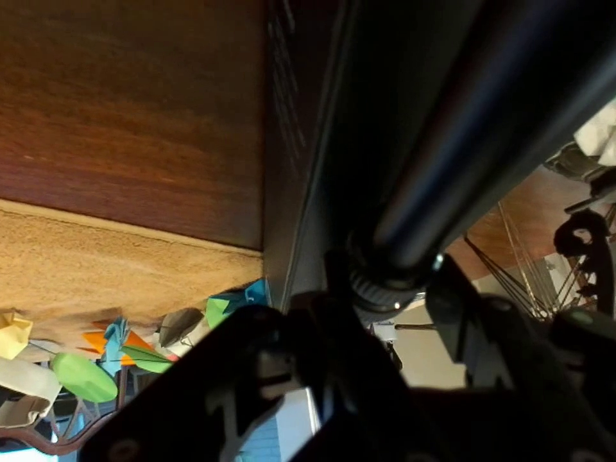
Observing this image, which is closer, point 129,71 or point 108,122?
point 129,71

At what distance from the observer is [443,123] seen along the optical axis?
9.1cm

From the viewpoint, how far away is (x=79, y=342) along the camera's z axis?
0.56 metres

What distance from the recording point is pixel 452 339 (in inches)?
5.57

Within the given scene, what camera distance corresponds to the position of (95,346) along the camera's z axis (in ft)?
1.72

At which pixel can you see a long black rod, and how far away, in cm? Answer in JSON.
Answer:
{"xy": [475, 148], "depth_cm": 8.9}

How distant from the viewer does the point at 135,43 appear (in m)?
0.17

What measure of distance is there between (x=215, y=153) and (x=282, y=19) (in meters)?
0.11

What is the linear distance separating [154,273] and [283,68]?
287mm

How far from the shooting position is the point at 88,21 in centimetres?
16.2

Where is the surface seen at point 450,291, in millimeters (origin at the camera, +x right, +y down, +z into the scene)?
(43, 18, 144)

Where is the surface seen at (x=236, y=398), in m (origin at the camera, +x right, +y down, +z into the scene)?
(-0.016, 0.037, 0.103)

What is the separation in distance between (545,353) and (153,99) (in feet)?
0.58

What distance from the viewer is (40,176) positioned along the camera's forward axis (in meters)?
0.24

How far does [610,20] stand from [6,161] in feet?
0.82

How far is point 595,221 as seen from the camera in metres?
0.30

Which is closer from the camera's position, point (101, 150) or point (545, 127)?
point (545, 127)

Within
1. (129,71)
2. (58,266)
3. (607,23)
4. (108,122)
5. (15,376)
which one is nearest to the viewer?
(607,23)
